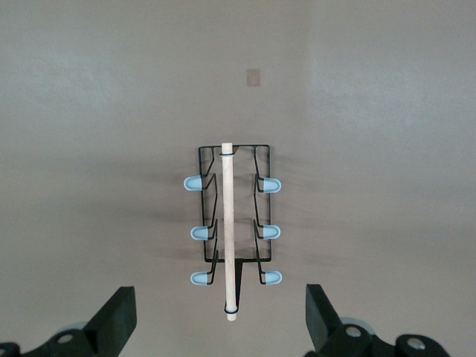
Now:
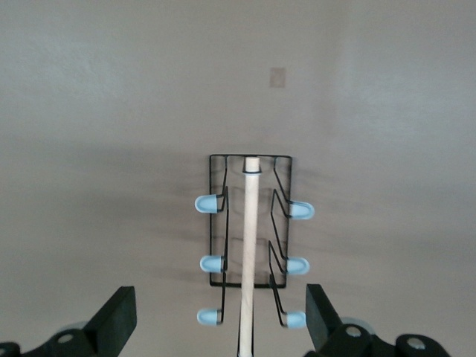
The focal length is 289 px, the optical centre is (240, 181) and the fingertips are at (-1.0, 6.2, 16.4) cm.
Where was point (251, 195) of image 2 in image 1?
[226, 173]
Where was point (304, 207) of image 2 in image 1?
[273, 182]
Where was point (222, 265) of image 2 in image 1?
[209, 234]
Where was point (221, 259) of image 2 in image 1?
[208, 229]
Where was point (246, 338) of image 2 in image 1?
[230, 291]
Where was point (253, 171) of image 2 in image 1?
[228, 153]
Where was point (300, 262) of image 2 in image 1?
[273, 229]
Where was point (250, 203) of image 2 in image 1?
[226, 179]
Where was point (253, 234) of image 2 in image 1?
[230, 204]
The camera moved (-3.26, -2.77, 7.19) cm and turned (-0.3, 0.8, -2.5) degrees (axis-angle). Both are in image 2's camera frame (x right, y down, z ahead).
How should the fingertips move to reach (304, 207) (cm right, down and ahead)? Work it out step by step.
In image 1: (273, 182)
Lens distortion: small
With the camera's turn undone = (273, 182) rotated by (0.3, -0.8, 2.5) degrees = (269, 182)
Disparity in x = 269 - 304 = -35 px
Pixels from centre = 269 - 240 = 29 px
Depth = (focal length × move right - pixels from centre × move ahead) / disparity = (289 × (-3.26) - 29 × 7.19) / (-35) = (-942.14 - 208.51) / (-35) = -1150.65 / (-35) = 32.9 cm
Right of the camera = (x - centre x) × depth / focal length = (304 - 240) × 32.9 / 289 = 7.3 cm
Down from the camera = (y - centre y) × depth / focal length = (207 - 181) × 32.9 / 289 = 3.0 cm
From the fingertips = (right, down, depth) - fingertips = (7.3, 3.0, 32.9) - (-1.0, 6.2, 16.4) = (8.3, -3.2, 16.5) cm
Would closing now pinch that exact spot? no
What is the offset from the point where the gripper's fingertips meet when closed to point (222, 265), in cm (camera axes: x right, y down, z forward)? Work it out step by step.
In image 1: (209, 234)
Lens distortion: small
With the camera's turn undone = (209, 234) rotated by (0.3, -0.8, 2.5) degrees = (203, 231)
Disparity in y = 231 - 265 = -34 px
Pixels from centre = 231 - 181 = 50 px
Depth = (focal length × move down - pixels from centre × move ahead) / disparity = (289 × (-2.77) - 50 × 7.19) / (-34) = (-800.53 - 359.5) / (-34) = -1160.03 / (-34) = 34.1 cm
Right of the camera = (x - centre x) × depth / focal length = (222 - 240) × 34.1 / 289 = -2.1 cm
Down from the camera = (y - centre y) × depth / focal length = (265 - 181) × 34.1 / 289 = 9.9 cm
From the fingertips = (right, down, depth) - fingertips = (-2.1, 9.9, 34.1) - (-1.0, 6.2, 16.4) = (-1.1, 3.7, 17.7) cm
Would closing now pinch that exact spot? no
